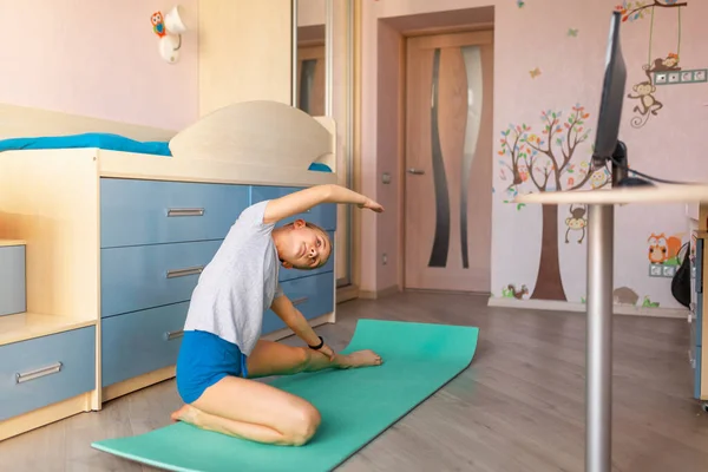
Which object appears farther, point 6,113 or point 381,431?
point 6,113

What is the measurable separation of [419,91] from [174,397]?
131 inches

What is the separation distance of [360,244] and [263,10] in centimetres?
166

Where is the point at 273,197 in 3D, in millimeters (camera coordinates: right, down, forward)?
(-344, -163, 2867)

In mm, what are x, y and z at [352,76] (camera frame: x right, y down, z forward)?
(-12, -1057, 4457)

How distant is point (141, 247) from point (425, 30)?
322 cm

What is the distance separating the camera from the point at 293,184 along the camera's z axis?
3023 mm

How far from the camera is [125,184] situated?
6.88ft

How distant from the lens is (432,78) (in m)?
4.85

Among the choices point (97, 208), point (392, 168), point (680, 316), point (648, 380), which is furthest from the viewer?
point (392, 168)

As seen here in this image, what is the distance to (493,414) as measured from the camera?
2010 millimetres

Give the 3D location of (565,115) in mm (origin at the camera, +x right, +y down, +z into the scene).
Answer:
(1259, -719, 4008)

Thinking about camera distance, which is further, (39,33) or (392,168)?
(392,168)

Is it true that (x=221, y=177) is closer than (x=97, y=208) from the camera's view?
No

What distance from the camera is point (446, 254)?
4895mm

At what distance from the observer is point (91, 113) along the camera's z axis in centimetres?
307

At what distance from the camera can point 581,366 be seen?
260 cm

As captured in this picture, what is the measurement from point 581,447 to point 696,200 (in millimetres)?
1041

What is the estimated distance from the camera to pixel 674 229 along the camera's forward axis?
381 cm

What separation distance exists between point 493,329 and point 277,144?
4.67 feet

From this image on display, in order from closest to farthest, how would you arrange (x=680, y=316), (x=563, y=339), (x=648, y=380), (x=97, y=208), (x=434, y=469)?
(x=434, y=469) < (x=97, y=208) < (x=648, y=380) < (x=563, y=339) < (x=680, y=316)

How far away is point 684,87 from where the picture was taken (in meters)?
3.76

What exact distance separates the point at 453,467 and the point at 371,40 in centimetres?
342
